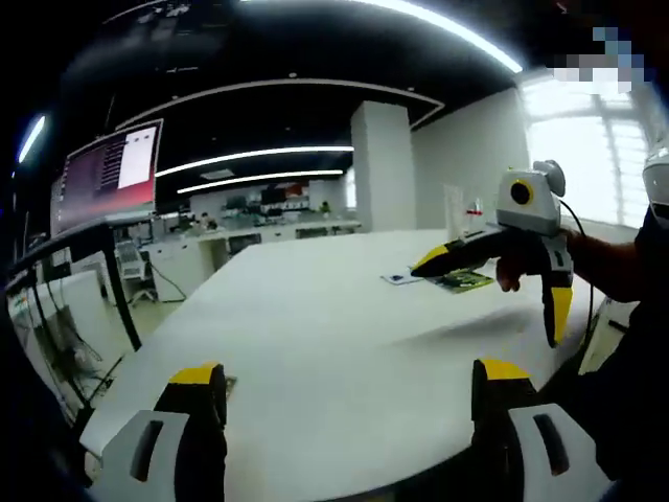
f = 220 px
Distance between the flat greenish packet near (460, 280) and the white table near (314, 314) please
(A) 0.9 feet
(B) 1.3 feet
(A) 0.9 feet
Estimate depth: point (530, 324).
(A) 0.4 feet
(B) 0.7 feet
(B) 0.7 feet
What's the distance from my viewpoint to point (331, 142)?
(A) 20.9 feet
(B) 14.6 feet
(C) 10.2 feet
(D) 29.9 feet
(B) 14.6 feet
